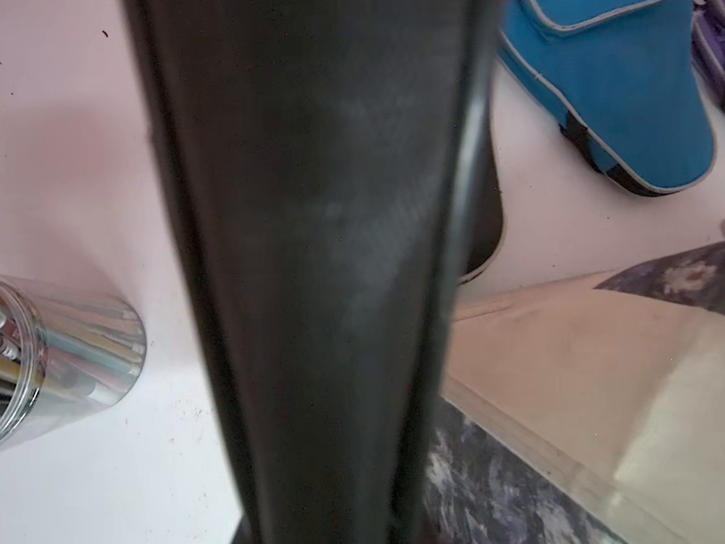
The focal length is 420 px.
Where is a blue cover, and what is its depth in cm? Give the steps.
Pixel: (596, 47)
Edges: (509, 68), (690, 39)
Size in pixels = √((690 − 509)² + (68 − 39)²) = 183 px
True size ≈ 16.8 cm
Depth = focal length × true size ÷ size in pixels = 420 × 16.8 ÷ 183 = 38.6 cm
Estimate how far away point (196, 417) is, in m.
0.32
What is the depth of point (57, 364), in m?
0.22
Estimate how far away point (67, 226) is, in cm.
34.4
